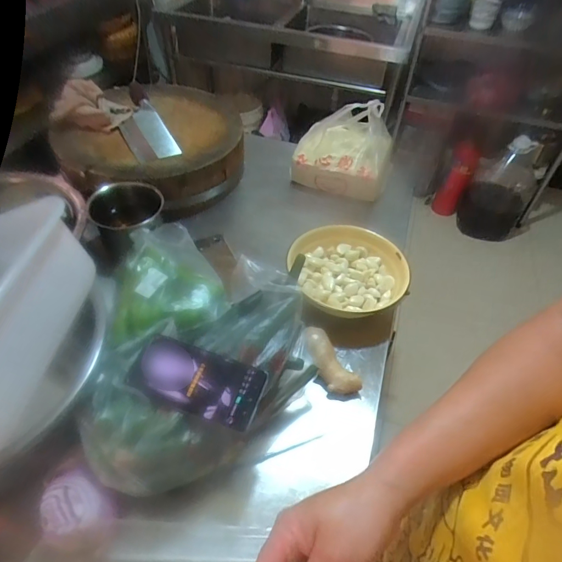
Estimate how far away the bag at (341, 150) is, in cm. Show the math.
Opposite edges: (292, 155), (391, 155)
Physical size ~ 23.1 cm
Size in pixels = 391 - 292 = 99 px
Focal length ~ 400 px
Depth = focal length * physical size / size in pixels = 400 * 23.1 / 99 = 93.3 cm
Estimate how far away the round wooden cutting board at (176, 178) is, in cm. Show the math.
Opposite edges: (52, 150), (245, 150)
Physical size ~ 43.6 cm
Size in pixels = 245 - 52 = 193 px
Depth = focal length * physical size / size in pixels = 400 * 43.6 / 193 = 90.4 cm
